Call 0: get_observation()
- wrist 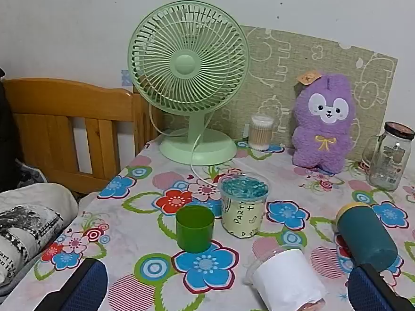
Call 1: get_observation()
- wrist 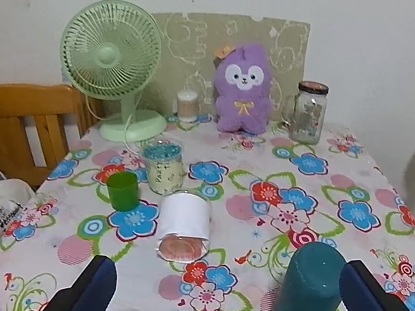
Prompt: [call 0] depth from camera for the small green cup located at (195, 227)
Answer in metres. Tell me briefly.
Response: Approximately 0.394 m.

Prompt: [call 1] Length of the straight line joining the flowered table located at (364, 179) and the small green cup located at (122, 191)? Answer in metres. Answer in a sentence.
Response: I'd say 0.469 m.

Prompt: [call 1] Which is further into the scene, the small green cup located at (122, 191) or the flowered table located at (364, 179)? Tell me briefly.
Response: the flowered table

